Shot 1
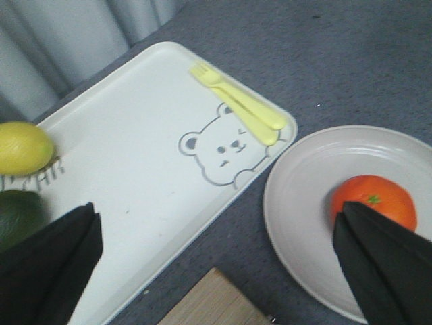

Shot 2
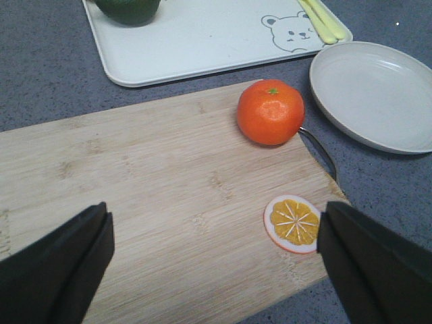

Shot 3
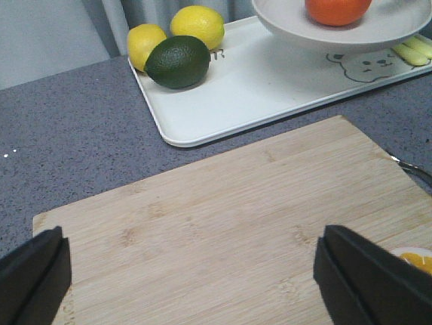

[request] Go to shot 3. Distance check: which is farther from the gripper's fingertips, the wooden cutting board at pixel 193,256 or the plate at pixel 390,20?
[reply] the plate
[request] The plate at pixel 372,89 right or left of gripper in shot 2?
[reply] right
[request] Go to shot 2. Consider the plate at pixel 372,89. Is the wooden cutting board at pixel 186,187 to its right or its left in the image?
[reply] left
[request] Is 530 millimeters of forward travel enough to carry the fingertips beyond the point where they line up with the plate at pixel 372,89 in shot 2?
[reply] yes
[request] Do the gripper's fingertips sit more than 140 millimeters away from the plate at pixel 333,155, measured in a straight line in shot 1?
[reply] yes
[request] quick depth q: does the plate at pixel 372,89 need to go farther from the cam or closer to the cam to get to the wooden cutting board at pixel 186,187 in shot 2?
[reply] closer
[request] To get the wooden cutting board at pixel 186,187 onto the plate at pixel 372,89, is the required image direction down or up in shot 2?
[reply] up
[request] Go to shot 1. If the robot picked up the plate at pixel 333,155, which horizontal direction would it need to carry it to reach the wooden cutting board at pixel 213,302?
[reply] left
